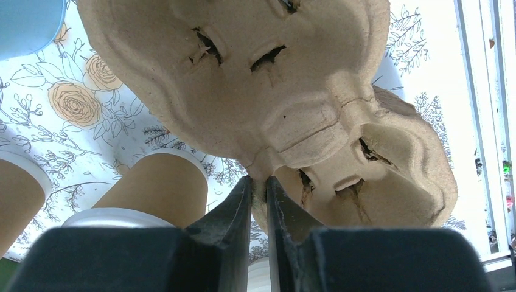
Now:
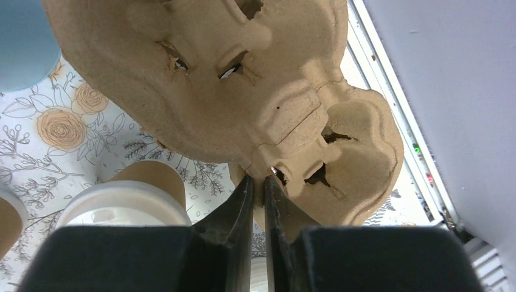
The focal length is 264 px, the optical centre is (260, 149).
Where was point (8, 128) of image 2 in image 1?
[19, 96]
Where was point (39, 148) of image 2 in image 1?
[54, 121]
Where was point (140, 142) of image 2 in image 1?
[162, 129]
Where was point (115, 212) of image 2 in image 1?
hidden
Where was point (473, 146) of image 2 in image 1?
out of view
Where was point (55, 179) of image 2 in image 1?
[73, 154]
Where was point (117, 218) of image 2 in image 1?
hidden
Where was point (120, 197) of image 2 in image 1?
hidden
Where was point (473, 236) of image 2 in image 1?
out of view
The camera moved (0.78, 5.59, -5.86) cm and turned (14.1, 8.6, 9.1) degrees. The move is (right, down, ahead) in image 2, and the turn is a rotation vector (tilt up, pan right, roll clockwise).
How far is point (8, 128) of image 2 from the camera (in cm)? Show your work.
In image 1: (19, 96)
Lens distortion: small
Corrected for the turn = (19, 96) rotated by (-14.1, -8.6, -9.1) degrees = (-66, 207)
Disparity in y = 207 - 128 = 79 px
Pixels from centre = 207 - 149 = 58 px
Depth = (focal length * move down - pixels from centre * move ahead) / disparity = (264 * 5.59 - 58 * (-5.86)) / 79 = (1475.76 - (-339.88)) / 79 = 1815.64 / 79 = 23.0 cm
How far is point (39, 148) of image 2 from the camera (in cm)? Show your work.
In image 1: (54, 121)
Lens distortion: small
Corrected for the turn = (54, 121) rotated by (-14.1, -8.6, -9.1) degrees = (-21, 229)
Disparity in y = 229 - 148 = 81 px
Pixels from centre = 229 - 149 = 80 px
Depth = (focal length * move down - pixels from centre * move ahead) / disparity = (264 * 5.59 - 80 * (-5.86)) / 81 = (1475.76 - (-468.8)) / 81 = 1944.56 / 81 = 24.0 cm
